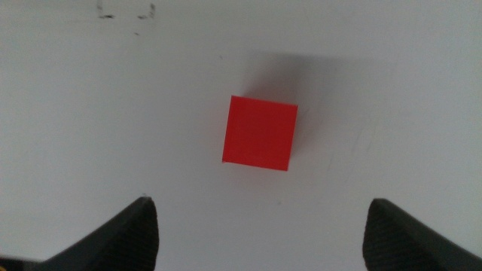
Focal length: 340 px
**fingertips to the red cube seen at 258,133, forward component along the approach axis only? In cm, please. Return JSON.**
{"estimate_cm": 13.7}

